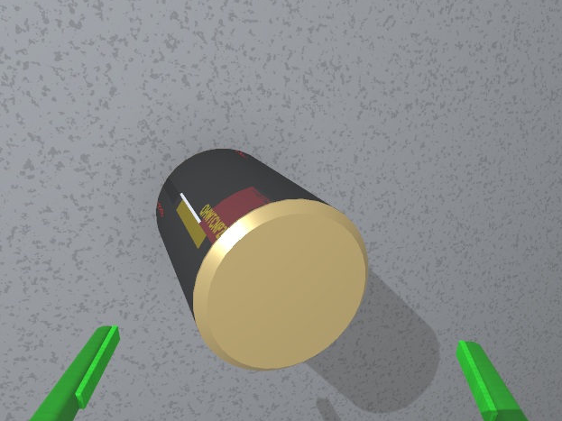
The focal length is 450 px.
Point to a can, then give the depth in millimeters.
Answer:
(260, 260), 162 millimeters

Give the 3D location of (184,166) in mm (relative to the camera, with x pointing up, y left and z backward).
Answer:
(24, 52, -240)

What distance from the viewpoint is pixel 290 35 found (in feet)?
0.83

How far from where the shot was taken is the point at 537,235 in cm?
38.8

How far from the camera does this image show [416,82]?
0.963 feet

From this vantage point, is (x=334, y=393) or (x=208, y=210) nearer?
(x=208, y=210)

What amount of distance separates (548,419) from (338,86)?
45.6 cm

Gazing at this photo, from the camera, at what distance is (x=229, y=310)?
0.538ft

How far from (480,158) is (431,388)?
20.8cm

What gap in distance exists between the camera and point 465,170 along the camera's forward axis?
333 mm

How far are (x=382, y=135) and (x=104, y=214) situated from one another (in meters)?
0.18

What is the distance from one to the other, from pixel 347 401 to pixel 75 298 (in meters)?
0.23

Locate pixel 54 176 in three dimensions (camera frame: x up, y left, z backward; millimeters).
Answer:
(18, 116, -229)

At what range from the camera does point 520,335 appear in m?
0.42

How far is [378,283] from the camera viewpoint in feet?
1.10

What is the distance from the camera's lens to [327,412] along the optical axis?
35.7 cm

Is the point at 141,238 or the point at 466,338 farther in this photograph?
the point at 466,338

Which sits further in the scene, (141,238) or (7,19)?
(141,238)
